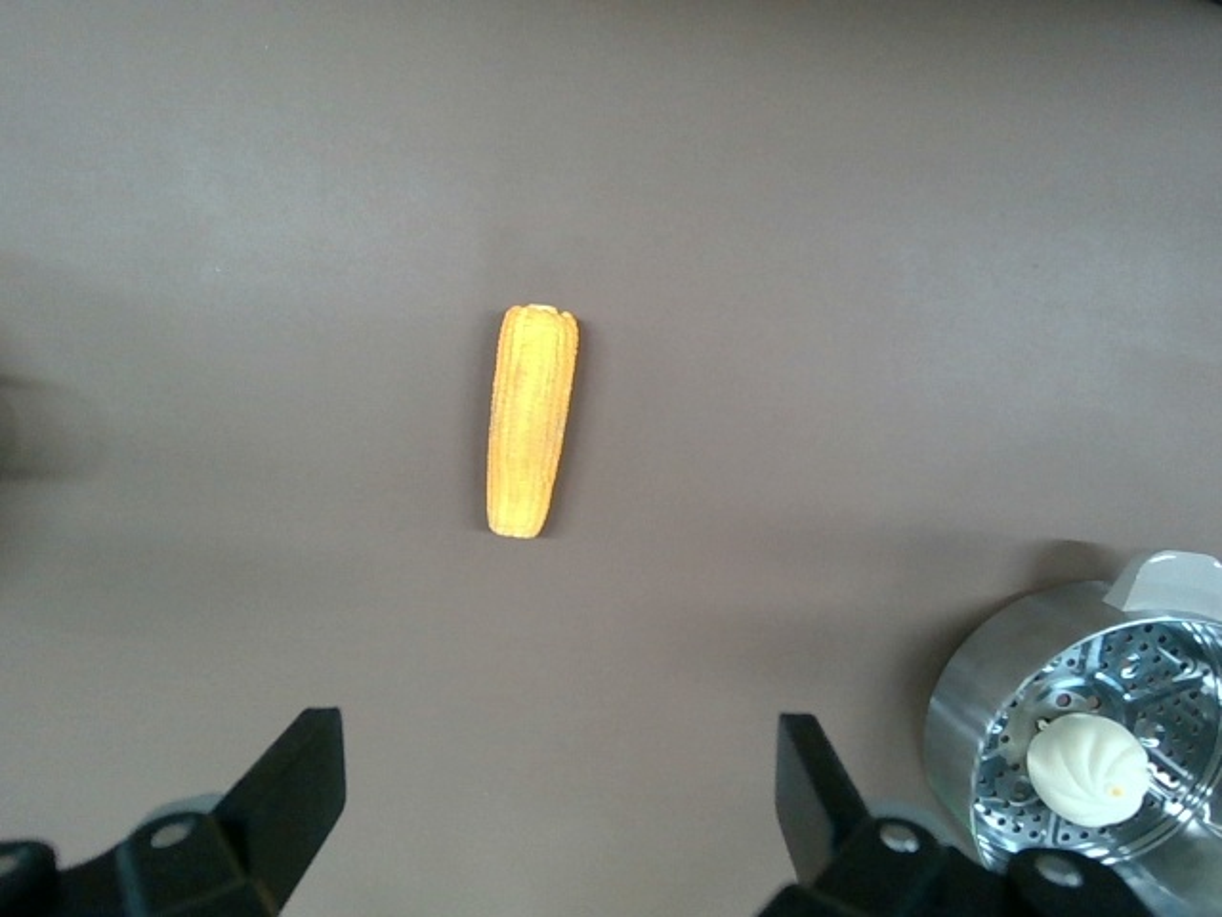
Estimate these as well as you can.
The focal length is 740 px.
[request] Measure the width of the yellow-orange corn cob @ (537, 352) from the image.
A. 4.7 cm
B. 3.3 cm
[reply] A. 4.7 cm
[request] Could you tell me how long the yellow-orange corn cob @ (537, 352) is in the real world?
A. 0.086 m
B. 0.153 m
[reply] B. 0.153 m
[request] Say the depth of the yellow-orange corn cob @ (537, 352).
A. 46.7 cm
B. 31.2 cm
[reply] A. 46.7 cm
